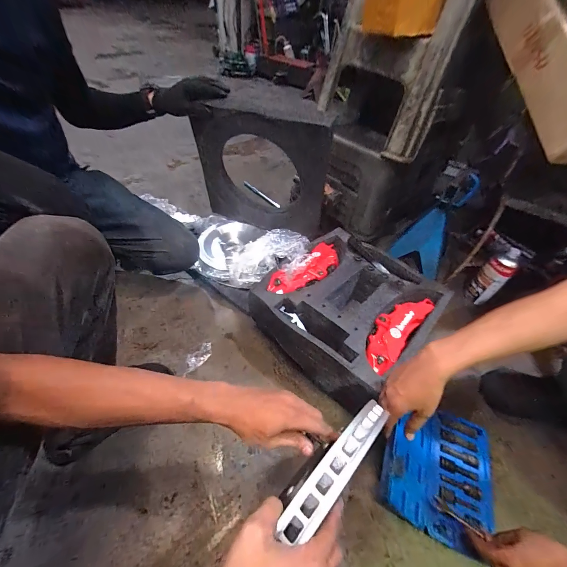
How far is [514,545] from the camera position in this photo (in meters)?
0.461

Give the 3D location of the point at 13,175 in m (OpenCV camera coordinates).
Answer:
(-0.430, -0.172, 0.450)

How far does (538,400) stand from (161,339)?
1.058 metres

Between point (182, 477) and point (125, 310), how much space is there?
50.6 cm

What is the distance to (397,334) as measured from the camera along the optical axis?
68.0cm

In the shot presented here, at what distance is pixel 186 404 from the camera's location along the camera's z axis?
1.163 ft

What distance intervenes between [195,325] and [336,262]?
0.472 metres

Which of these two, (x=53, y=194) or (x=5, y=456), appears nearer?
(x=5, y=456)

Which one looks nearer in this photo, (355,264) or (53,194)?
(53,194)

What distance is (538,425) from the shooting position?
2.528ft

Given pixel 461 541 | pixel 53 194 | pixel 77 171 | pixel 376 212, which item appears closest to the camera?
pixel 53 194

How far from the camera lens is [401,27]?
2.463ft

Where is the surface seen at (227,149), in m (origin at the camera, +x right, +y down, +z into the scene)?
(-0.350, -0.831, 1.751)

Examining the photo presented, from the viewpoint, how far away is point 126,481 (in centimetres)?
58.6

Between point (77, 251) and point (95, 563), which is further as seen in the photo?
point (95, 563)

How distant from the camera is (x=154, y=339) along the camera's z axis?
80.8 centimetres

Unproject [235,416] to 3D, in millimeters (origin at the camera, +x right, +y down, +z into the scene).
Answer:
(-62, 172, 365)

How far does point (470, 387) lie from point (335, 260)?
50.2cm

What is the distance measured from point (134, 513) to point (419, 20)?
1.335m

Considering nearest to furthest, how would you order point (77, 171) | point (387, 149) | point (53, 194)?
1. point (53, 194)
2. point (77, 171)
3. point (387, 149)

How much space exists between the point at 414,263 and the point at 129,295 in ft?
3.385

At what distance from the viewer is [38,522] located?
0.522 meters

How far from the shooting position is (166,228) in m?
0.813
